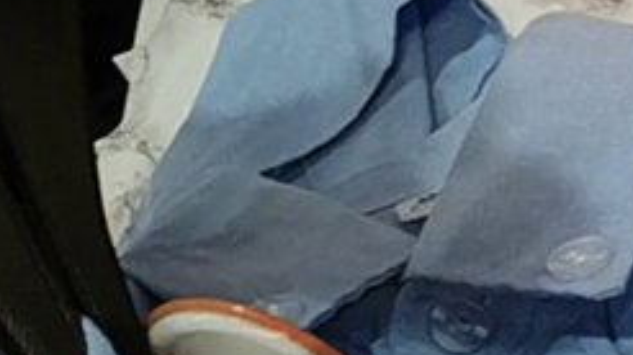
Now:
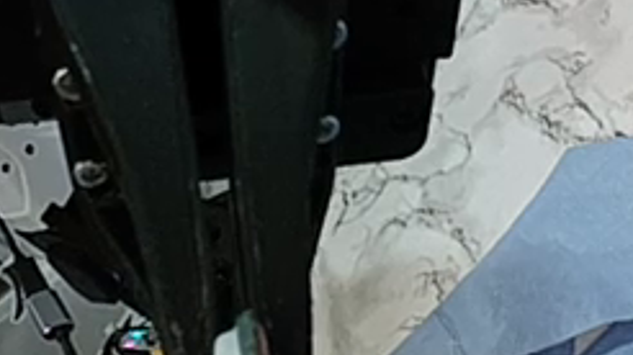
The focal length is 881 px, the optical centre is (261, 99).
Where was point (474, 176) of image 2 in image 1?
[153, 84]
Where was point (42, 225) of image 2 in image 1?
out of view
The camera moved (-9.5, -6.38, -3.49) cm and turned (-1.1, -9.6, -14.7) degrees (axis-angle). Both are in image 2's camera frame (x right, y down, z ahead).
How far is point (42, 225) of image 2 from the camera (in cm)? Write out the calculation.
In image 1: out of view, so can't triangulate
Depth ≈ 51.4 cm
